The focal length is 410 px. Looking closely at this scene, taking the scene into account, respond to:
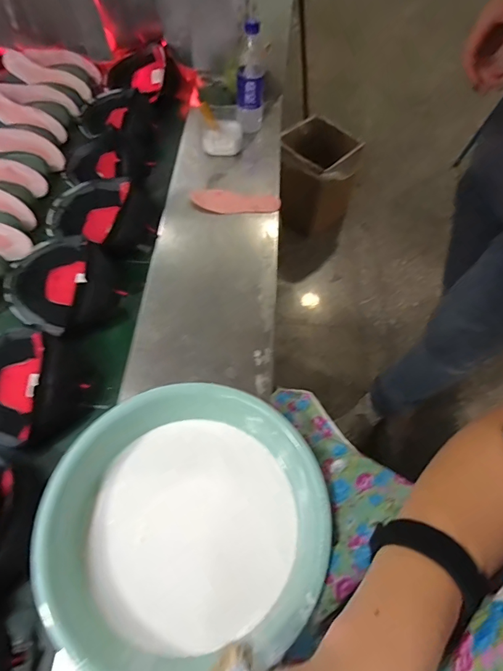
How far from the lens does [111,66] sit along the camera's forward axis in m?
1.078

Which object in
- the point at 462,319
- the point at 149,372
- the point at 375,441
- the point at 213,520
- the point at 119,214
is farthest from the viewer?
the point at 375,441

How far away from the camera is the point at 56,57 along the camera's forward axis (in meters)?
1.051

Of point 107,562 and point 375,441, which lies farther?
point 375,441

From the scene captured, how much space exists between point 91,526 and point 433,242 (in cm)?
168.7

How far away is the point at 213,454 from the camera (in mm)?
544

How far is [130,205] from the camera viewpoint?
31.71 inches

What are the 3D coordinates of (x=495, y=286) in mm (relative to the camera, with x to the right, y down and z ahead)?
(471, -94, 782)

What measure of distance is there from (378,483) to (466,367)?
611 millimetres

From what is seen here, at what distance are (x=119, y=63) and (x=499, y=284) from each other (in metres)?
1.077

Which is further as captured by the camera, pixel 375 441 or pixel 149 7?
pixel 375 441

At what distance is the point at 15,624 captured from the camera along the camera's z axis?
47.7 centimetres

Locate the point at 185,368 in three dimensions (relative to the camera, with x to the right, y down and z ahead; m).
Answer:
(-0.107, 0.053, 0.657)

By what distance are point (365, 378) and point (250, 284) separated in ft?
2.471

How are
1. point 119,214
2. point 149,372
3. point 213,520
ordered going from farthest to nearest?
point 119,214, point 149,372, point 213,520

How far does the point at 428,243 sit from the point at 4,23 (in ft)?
5.204

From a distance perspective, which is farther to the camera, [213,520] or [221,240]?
[221,240]

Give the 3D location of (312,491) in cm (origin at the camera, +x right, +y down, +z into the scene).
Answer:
(7.1, 18.0, 46.9)

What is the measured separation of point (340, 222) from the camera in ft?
5.959

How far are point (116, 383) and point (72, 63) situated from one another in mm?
921

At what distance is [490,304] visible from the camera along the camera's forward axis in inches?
32.09

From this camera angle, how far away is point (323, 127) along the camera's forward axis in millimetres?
1588

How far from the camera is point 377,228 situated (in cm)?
180.8
